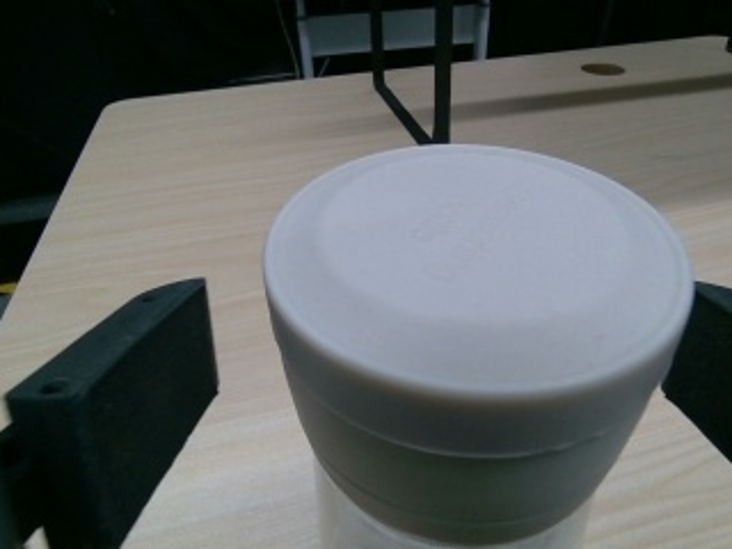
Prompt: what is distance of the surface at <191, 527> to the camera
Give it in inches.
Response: 7.1 inches

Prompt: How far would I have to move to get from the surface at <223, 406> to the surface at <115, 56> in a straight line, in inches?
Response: 65.5 inches

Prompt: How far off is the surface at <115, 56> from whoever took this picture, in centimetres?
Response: 155.0 centimetres

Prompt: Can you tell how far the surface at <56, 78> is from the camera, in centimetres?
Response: 148.9 centimetres

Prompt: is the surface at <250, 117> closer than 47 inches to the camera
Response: yes

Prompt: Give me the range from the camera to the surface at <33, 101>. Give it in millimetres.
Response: 1508 millimetres

